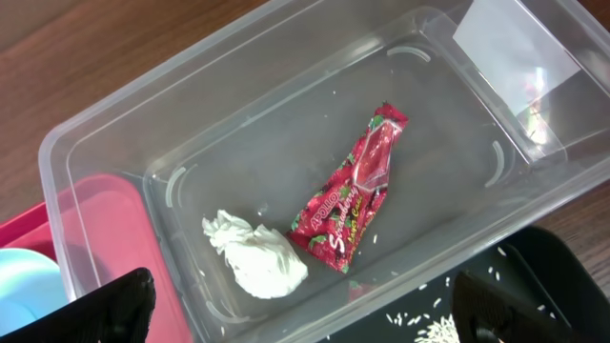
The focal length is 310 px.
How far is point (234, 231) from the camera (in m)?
0.234
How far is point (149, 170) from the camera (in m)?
0.280
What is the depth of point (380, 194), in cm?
24.5
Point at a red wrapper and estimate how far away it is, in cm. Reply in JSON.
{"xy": [353, 194], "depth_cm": 24.4}
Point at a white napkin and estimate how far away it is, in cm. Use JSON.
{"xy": [254, 253], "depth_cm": 21.5}
